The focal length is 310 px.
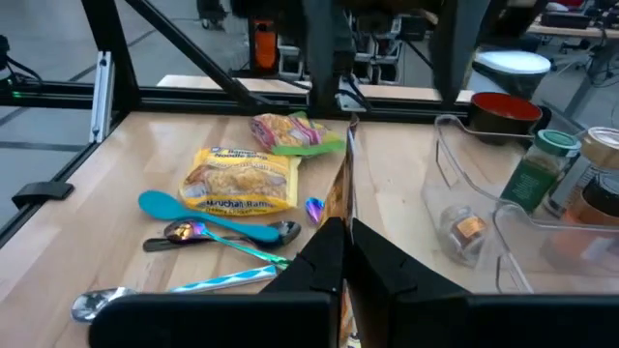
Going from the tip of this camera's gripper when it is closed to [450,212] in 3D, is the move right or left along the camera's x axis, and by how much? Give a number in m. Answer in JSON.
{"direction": "right", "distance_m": 0.150}

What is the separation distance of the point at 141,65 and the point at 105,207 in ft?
9.259

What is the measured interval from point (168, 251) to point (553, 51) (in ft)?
15.597

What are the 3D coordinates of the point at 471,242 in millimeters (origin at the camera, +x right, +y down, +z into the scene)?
(171, 72, 331)

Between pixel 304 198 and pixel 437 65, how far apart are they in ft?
0.925

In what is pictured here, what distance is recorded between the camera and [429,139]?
21.96 inches

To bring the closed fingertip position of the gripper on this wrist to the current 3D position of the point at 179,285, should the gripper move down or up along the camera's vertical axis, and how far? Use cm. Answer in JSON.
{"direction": "down", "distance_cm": 8.9}

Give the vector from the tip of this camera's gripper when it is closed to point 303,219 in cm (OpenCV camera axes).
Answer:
(-2.1, 3.6, 27.3)

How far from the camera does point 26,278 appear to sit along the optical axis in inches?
11.68

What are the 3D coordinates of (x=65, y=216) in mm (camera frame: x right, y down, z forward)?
(-289, 48, 362)

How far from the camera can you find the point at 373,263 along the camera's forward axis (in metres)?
0.071

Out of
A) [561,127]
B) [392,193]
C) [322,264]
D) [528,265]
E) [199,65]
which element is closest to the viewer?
[322,264]

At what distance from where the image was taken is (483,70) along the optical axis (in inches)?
74.13

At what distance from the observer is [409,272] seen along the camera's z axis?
66 mm

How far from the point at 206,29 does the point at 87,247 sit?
12.965 ft

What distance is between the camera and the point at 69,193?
0.390 m

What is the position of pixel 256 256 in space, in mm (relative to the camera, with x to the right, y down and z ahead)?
(-57, 86, 327)

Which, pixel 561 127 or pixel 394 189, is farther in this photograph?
pixel 561 127

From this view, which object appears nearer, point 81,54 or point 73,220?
point 73,220

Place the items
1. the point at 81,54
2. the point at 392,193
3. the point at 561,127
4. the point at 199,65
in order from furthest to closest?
the point at 81,54, the point at 561,127, the point at 199,65, the point at 392,193

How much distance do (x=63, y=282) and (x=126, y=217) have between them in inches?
3.55

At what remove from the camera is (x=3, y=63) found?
54.8 cm

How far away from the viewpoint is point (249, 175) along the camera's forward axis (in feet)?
1.231

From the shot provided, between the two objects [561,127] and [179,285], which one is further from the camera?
[561,127]

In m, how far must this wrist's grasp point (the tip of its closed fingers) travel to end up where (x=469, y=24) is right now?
0.108

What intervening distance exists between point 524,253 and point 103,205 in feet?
1.639

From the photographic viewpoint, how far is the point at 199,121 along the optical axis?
21.92 inches
